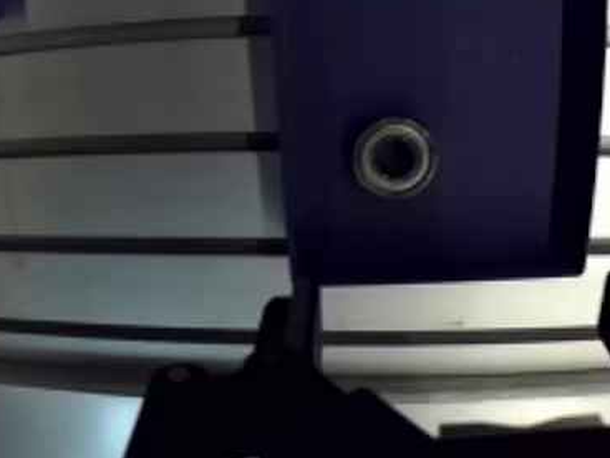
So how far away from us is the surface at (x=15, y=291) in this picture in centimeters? 31.5 cm
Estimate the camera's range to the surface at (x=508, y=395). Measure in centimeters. 30.8 cm
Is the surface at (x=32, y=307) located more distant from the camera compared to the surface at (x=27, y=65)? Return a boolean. true
